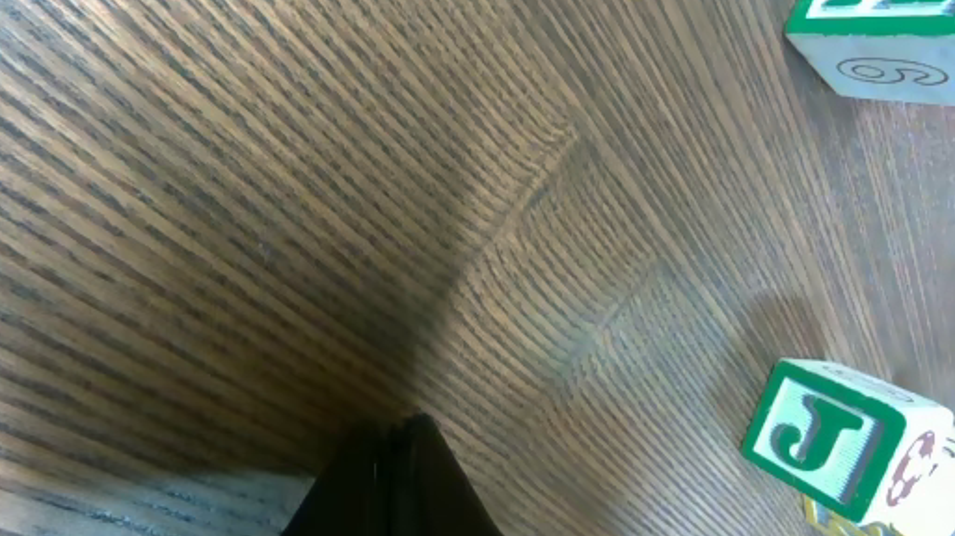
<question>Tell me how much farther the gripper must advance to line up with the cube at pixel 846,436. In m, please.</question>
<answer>Around 0.037 metres to go.</answer>
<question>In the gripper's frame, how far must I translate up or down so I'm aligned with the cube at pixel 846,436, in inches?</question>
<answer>Shift 1.4 inches down.</answer>
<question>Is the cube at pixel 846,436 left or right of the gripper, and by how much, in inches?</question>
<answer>That's 4.3 inches to the right.</answer>
